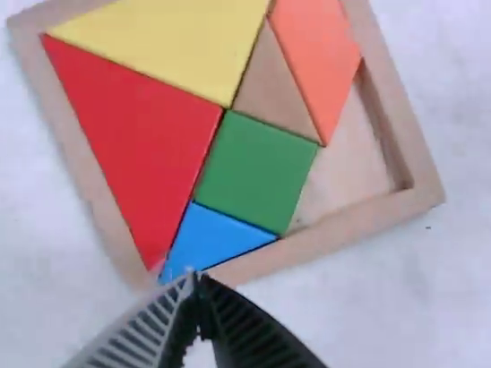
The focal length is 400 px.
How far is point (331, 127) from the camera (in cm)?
14.4
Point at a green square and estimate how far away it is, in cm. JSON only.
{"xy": [258, 170], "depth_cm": 14.6}
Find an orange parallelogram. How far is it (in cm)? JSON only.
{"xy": [316, 53], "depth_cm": 14.2}
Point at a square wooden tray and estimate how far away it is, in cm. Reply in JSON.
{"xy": [366, 224], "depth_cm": 14.9}
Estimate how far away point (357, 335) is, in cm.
15.9
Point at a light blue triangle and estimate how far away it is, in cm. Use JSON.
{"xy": [209, 242], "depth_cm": 14.9}
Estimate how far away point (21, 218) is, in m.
0.158
